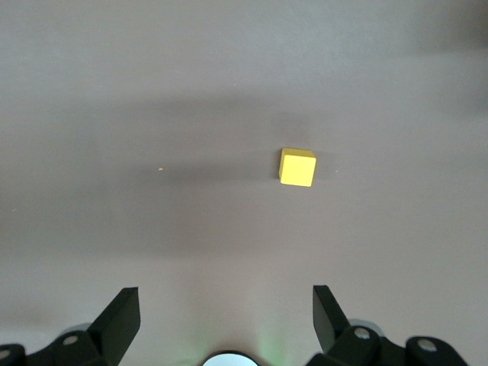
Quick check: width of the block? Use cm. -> 5.9 cm.
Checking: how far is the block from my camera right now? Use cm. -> 47.7 cm.
